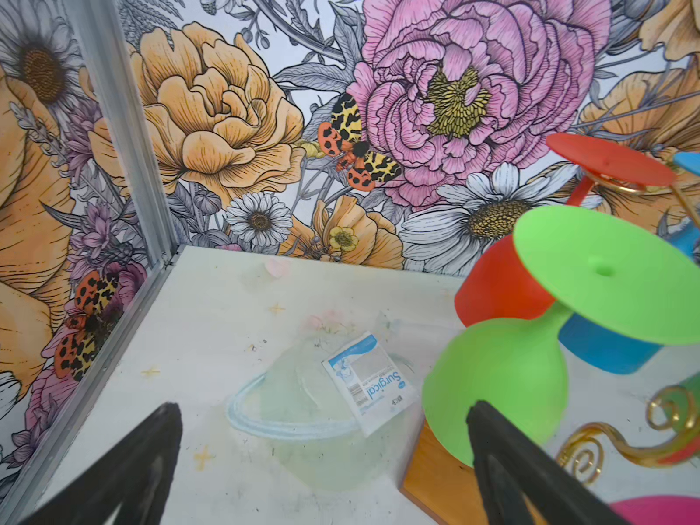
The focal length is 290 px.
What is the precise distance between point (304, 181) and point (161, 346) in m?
0.33

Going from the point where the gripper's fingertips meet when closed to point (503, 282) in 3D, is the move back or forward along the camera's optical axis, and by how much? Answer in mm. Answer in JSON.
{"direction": "forward", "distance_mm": 177}

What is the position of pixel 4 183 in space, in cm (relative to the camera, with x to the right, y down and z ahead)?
(-34.4, -7.4, 26.4)

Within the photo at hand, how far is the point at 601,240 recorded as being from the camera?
15.2 cm

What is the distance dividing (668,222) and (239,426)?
80.4cm

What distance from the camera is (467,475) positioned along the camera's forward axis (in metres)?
0.36

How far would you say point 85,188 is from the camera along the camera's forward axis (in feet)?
1.22

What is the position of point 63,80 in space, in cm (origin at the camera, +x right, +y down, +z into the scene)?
(-33.7, -20.0, 31.5)

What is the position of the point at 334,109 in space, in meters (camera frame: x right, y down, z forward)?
(-0.025, -0.221, 0.446)

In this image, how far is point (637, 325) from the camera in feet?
0.39

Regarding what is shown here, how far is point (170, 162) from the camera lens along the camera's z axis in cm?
48.4

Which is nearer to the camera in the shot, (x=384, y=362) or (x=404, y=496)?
(x=404, y=496)

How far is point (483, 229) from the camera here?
59.0 cm

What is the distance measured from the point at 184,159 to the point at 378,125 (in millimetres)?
330

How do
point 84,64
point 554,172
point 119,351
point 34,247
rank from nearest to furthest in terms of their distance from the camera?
point 34,247 < point 84,64 < point 119,351 < point 554,172

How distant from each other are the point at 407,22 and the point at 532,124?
24.2cm

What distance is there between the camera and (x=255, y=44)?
1.279 ft

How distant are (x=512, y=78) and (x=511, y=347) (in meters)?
0.41

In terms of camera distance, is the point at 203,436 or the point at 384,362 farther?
the point at 384,362

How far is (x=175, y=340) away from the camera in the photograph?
429 mm

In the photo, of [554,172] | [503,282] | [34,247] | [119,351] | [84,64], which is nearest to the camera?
[503,282]

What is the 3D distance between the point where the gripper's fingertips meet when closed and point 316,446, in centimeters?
32.2

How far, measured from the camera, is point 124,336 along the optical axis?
0.44 meters

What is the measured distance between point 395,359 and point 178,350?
32.9 cm

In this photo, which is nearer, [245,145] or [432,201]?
[245,145]

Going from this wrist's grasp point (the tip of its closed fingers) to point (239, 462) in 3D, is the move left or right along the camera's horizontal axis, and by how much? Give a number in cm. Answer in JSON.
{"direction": "left", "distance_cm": 12.3}

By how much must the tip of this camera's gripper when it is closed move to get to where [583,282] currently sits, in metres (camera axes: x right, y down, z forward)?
(0.105, -0.040, 0.036)
